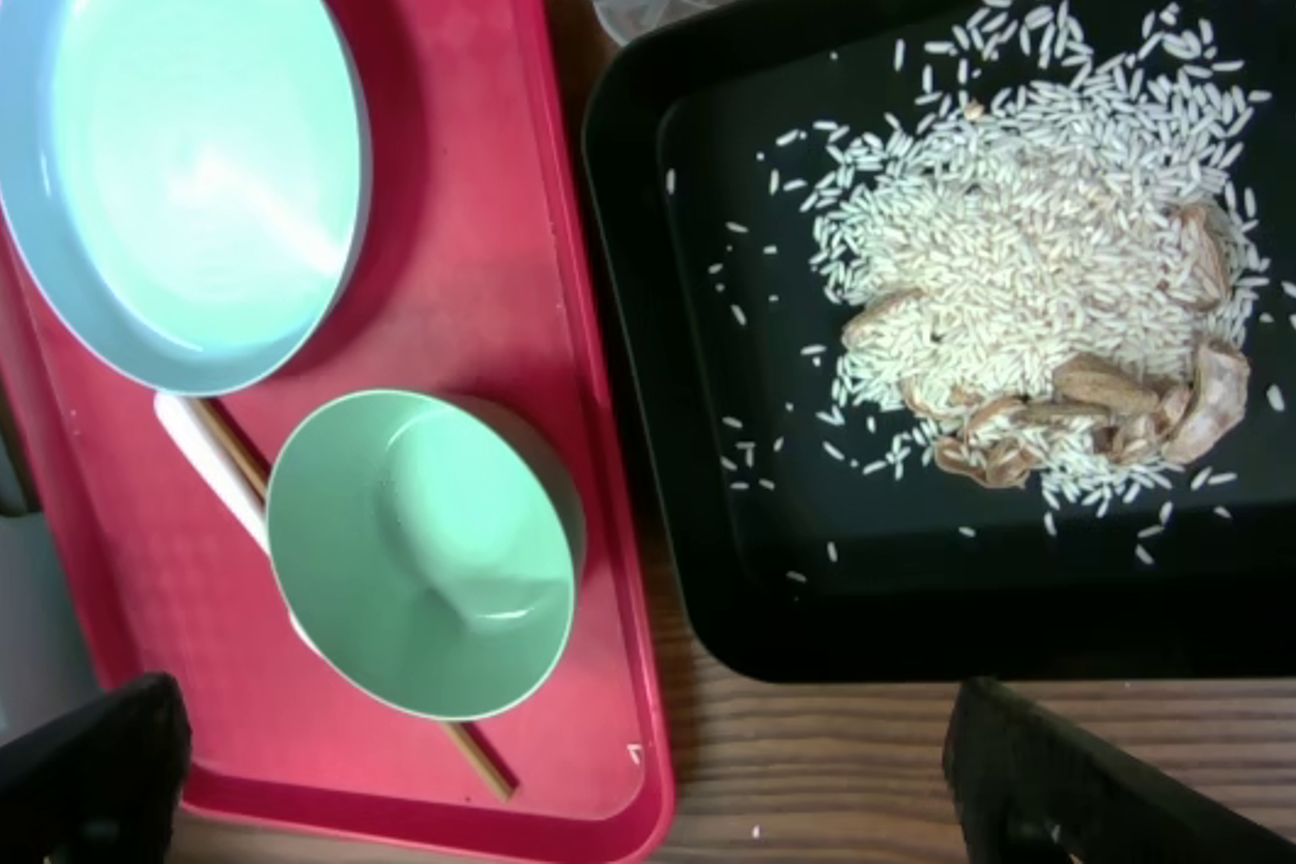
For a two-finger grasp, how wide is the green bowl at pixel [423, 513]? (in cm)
about 11.2 centimetres
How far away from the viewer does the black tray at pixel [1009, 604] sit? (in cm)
about 23.8 centimetres
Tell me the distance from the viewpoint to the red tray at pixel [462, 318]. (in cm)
about 28.8 centimetres
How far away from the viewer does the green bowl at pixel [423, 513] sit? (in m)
about 0.313 metres
